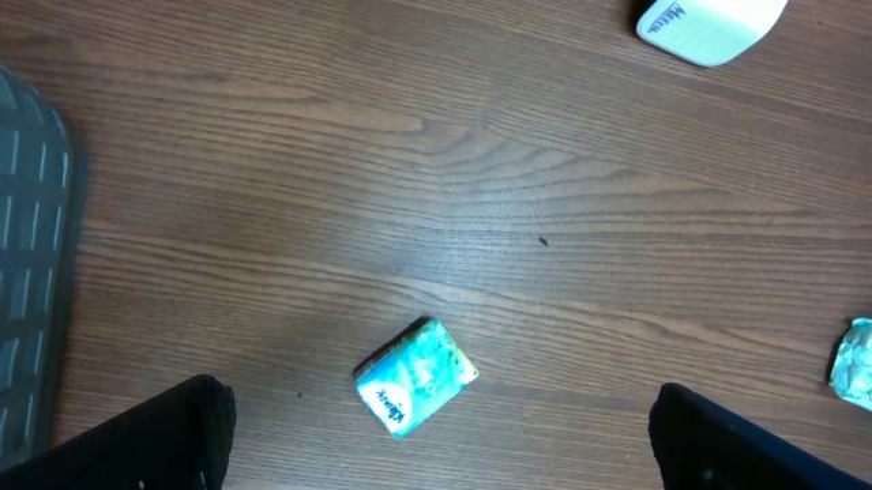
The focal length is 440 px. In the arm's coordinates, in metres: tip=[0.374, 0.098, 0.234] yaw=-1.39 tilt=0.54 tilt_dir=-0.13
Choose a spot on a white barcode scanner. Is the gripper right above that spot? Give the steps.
White barcode scanner: at (703, 29)
Going straight down, the gripper lands at: (377, 307)
Offset right in the picture: about 0.246 m
Offset up in the picture: about 0.219 m
Picture right, in the arm's axes = (cos(yaw), sin(yaw)) = (cos(-1.39), sin(-1.39)) = (0.180, -0.984)
Picture up, in the arm's axes = (-sin(yaw), cos(yaw)) = (0.984, 0.180)
Move = offset right * picture right + offset up * picture up = 0.246 * (0.180, -0.984) + 0.219 * (0.984, 0.180) = (0.260, -0.203) m
Goal = tip + move = (0.374, 0.098) + (0.260, -0.203) = (0.634, -0.105) m
Length of the move = sqrt(0.260^2 + (-0.203)^2) = 0.330 m
Lined up (within 0.02 m)? 0.330 >= 0.02, so no
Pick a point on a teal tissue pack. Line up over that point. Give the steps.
Teal tissue pack: at (413, 379)
Going straight down, the gripper lands at: (377, 307)
Offset right in the picture: about 0.024 m
Offset up in the picture: about -0.048 m
Picture right, in the arm's axes = (cos(yaw), sin(yaw)) = (cos(-1.39), sin(-1.39)) = (0.180, -0.984)
Picture up, in the arm's axes = (-sin(yaw), cos(yaw)) = (0.984, 0.180)
Move = offset right * picture right + offset up * picture up = 0.024 * (0.180, -0.984) + (-0.048) * (0.984, 0.180) = (-0.043, -0.032) m
Goal = tip + move = (0.374, 0.098) + (-0.043, -0.032) = (0.331, 0.066) m
Length of the move = sqrt((-0.043)^2 + (-0.032)^2) = 0.054 m
Lined up to begin with (within 0.02 m)? 0.054 >= 0.02, so no
